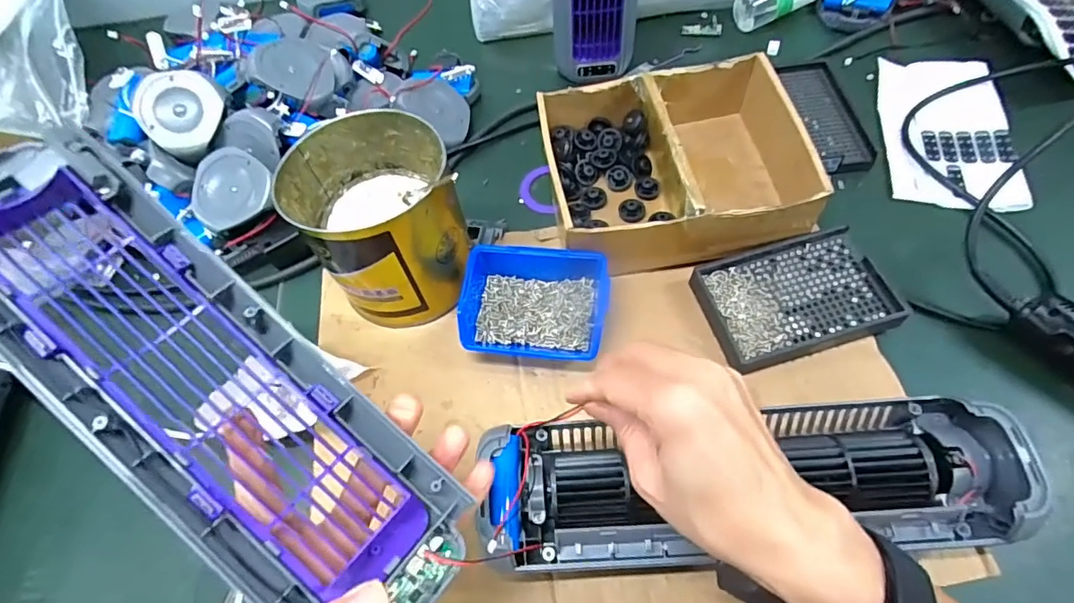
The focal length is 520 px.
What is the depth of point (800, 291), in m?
0.406
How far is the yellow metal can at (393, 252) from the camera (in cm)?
41.8
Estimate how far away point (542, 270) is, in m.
0.396
